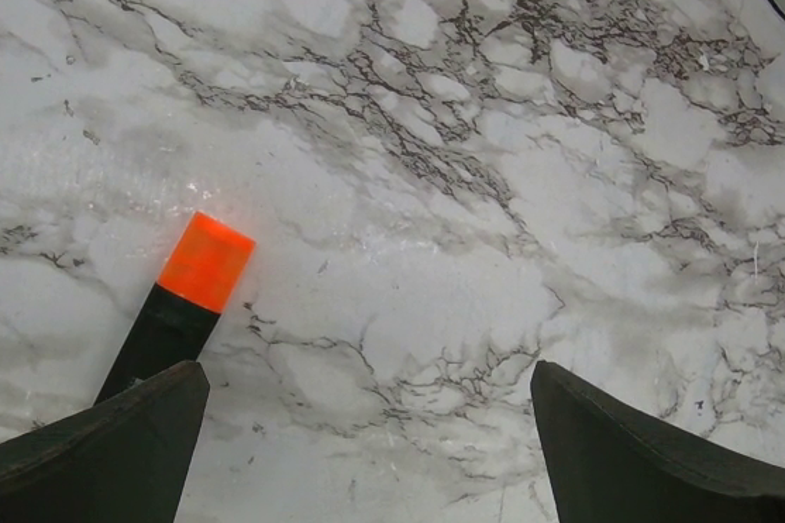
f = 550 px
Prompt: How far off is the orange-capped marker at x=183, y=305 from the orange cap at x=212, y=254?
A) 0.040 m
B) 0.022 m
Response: B

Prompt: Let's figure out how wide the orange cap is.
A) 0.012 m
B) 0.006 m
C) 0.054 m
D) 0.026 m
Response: D

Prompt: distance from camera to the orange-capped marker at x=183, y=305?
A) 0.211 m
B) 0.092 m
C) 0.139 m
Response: A

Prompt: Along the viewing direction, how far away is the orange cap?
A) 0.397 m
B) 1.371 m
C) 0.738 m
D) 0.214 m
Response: D

